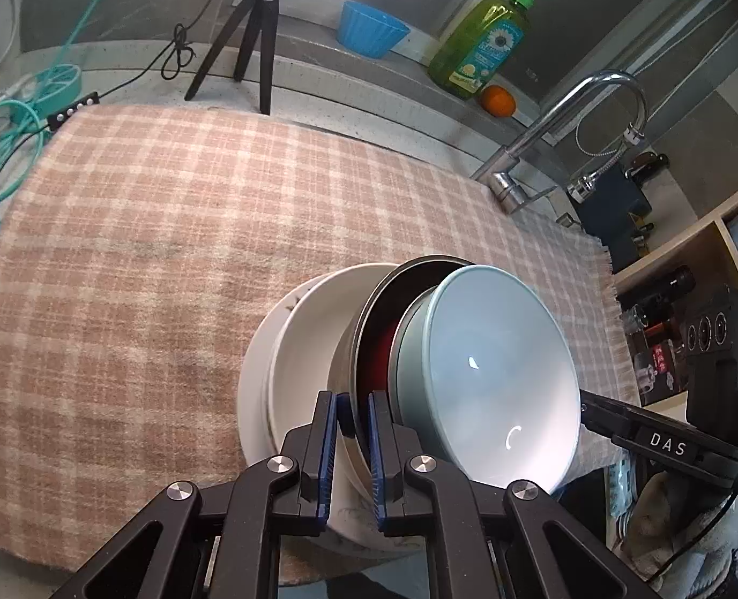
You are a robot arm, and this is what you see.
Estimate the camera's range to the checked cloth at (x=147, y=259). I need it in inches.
The checked cloth at (x=147, y=259) is at a depth of 7.6 in.

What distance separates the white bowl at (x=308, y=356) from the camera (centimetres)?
The white bowl at (x=308, y=356) appears at a camera distance of 17.7 cm.

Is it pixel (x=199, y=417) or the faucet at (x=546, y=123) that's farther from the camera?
Between the faucet at (x=546, y=123) and pixel (x=199, y=417), the one that lies farther from the camera is the faucet at (x=546, y=123).

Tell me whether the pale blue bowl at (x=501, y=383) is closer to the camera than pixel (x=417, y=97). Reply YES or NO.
YES

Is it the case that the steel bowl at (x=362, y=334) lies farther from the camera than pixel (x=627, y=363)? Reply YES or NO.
NO

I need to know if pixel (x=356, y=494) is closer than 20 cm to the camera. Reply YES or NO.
YES

